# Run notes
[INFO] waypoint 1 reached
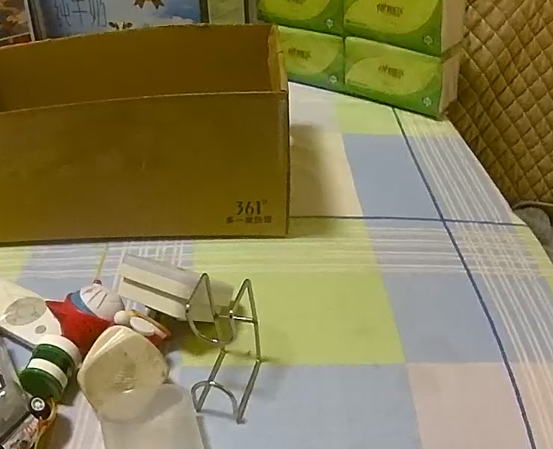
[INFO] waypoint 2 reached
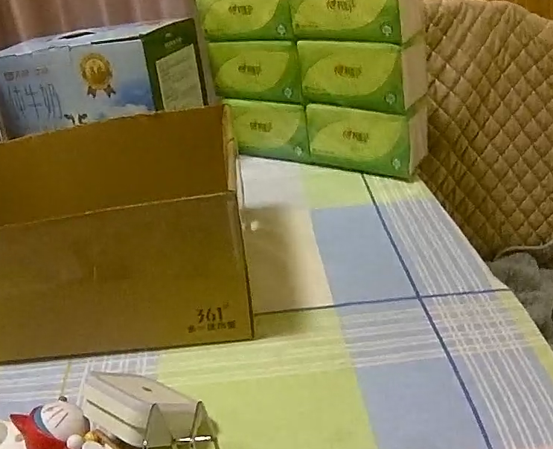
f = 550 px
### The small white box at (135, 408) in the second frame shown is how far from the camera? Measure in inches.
12.3 inches.

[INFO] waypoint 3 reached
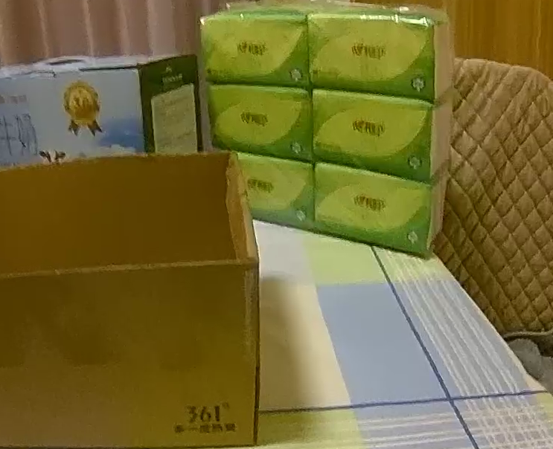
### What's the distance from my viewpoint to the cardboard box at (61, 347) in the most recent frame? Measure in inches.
11.4 inches.

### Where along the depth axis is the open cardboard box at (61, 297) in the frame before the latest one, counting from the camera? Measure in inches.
15.9 inches.

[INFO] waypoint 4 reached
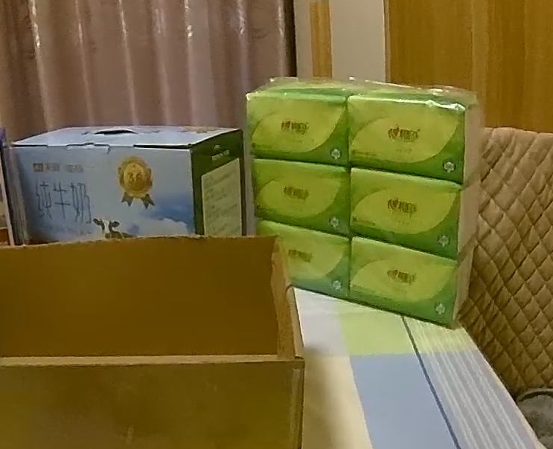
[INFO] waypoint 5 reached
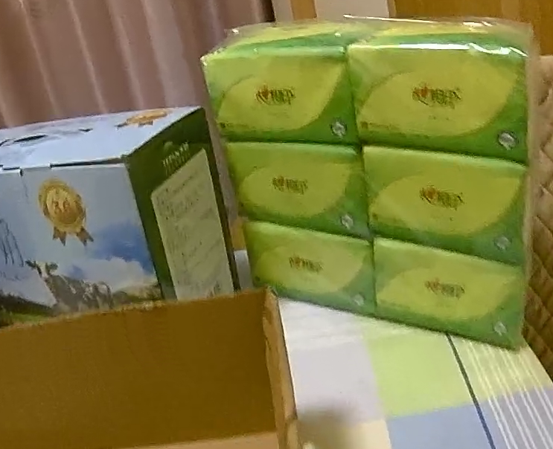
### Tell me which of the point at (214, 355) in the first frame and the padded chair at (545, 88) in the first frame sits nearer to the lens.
The point at (214, 355) in the first frame.

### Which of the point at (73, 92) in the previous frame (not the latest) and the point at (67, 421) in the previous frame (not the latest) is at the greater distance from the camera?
The point at (73, 92) in the previous frame (not the latest).

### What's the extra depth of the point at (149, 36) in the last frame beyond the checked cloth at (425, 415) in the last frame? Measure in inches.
30.9 inches.

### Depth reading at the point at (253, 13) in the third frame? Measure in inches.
23.6 inches.

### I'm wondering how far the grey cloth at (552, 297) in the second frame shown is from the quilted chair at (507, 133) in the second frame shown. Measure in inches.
10.7 inches.

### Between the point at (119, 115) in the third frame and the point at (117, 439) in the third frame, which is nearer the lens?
The point at (117, 439) in the third frame.

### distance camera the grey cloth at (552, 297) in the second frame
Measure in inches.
33.5 inches.

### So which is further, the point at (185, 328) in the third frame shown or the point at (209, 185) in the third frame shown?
The point at (209, 185) in the third frame shown.

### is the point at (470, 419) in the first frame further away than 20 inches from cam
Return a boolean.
False

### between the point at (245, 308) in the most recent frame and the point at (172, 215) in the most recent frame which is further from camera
The point at (172, 215) in the most recent frame.

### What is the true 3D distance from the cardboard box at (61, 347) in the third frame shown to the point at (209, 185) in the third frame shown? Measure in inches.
9.1 inches.

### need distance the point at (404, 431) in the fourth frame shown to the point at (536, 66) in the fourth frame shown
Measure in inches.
21.9 inches.

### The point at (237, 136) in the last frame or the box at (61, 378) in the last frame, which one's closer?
The box at (61, 378) in the last frame.

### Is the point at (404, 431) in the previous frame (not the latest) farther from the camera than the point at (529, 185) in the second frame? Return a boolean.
False

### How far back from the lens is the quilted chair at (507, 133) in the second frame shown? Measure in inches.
33.6 inches.

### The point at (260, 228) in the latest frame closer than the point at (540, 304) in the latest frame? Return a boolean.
True

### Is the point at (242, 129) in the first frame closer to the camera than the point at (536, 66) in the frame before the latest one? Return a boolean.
True

